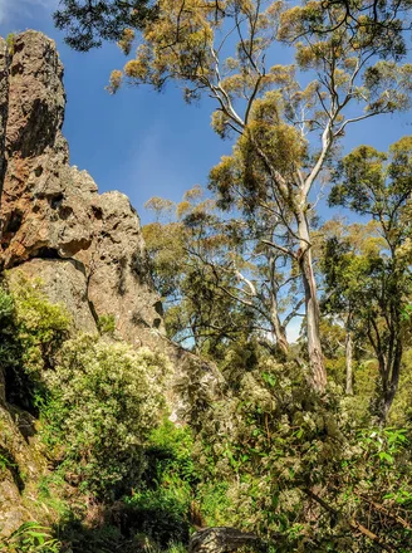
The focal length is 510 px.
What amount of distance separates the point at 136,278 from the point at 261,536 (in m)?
14.6

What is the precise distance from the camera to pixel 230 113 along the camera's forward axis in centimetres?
1683

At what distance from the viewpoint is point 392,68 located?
53.1 ft

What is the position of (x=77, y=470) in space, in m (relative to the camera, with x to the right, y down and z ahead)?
(-2.31, 3.49, 9.24)

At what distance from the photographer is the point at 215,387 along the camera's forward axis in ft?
15.6

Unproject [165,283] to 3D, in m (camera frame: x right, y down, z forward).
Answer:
(-2.10, 0.37, 26.54)

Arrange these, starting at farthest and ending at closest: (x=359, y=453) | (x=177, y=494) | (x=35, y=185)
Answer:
(x=35, y=185), (x=177, y=494), (x=359, y=453)

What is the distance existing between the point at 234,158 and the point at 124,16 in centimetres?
1215

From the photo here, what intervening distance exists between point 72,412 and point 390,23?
7641mm

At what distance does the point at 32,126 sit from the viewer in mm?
15697

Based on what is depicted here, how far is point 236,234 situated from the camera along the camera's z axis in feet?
68.6

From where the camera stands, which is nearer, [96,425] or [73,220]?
[96,425]

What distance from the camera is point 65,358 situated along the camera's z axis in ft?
34.4

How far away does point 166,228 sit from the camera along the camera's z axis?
81.6 feet

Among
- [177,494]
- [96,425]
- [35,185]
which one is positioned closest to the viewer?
[96,425]

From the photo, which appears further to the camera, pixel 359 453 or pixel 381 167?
pixel 381 167

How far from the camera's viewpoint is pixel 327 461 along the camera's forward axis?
12.5ft

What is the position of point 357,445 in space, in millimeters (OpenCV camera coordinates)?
(1261, 1408, 4176)

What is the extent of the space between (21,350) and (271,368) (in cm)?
906

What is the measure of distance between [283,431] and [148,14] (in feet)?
19.3

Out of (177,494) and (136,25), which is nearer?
(136,25)

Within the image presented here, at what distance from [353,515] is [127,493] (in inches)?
282

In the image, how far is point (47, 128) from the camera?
16.5 metres
